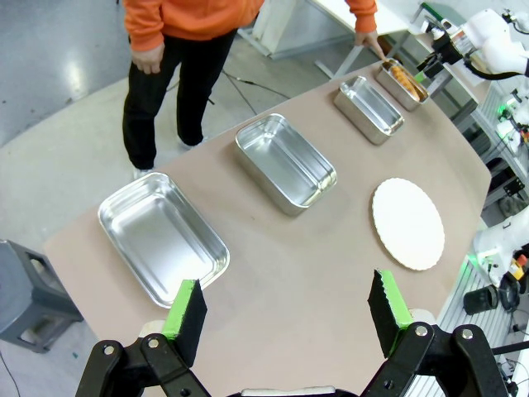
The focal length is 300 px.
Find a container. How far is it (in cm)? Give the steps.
Location: (291, 171)
Edge pixels: (248, 125), (318, 199)
Size in the image = √((318 - 248)² + (199 - 125)²) = 102 px
True size ≈ 18.9 cm
Distance from the camera = focal length × true size / size in the image = 300 × 18.9 / 102 = 55.6 cm
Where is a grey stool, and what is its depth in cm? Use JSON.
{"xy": [37, 309], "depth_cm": 67.1}
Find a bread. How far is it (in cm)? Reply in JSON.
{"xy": [397, 72], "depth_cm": 85.7}
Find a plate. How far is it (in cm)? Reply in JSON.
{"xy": [408, 223], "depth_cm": 63.3}
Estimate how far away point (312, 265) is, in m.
0.52
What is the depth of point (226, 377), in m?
0.39
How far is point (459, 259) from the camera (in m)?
0.66
